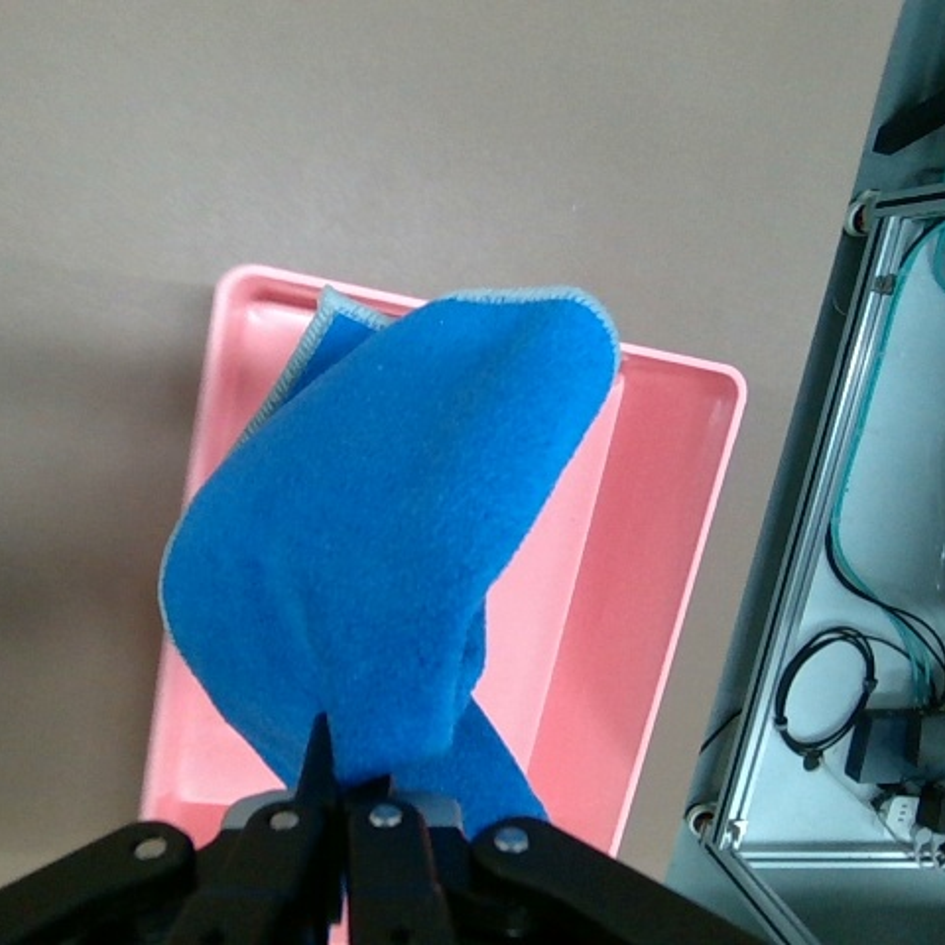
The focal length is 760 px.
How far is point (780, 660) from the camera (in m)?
1.290
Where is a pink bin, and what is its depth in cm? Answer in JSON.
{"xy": [587, 609], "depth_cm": 45.5}
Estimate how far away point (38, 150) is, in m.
0.362
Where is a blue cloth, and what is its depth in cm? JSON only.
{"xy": [333, 562], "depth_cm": 14.3}
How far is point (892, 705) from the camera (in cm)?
135.7
